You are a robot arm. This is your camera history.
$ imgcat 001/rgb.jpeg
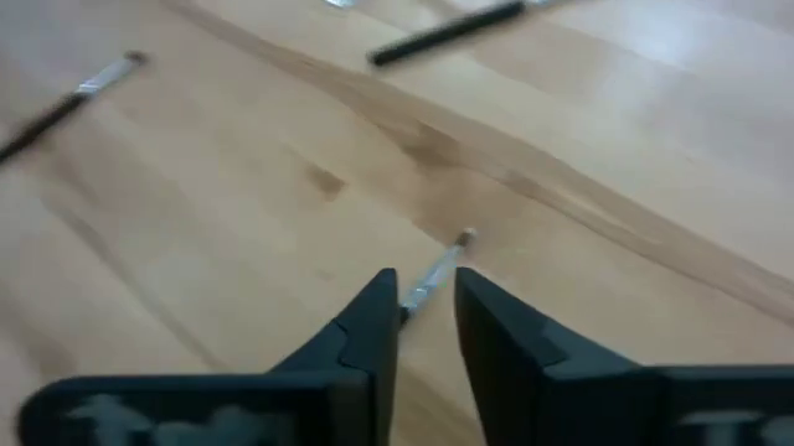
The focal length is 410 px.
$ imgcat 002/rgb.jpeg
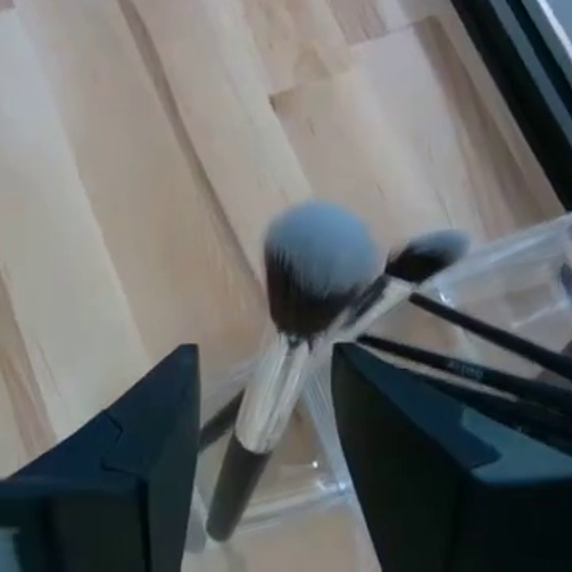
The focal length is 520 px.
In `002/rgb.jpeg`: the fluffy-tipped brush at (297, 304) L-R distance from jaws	Right by 3 mm.
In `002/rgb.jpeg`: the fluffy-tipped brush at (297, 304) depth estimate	94 mm.
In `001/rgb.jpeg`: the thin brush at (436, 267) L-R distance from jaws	Right by 6 mm.
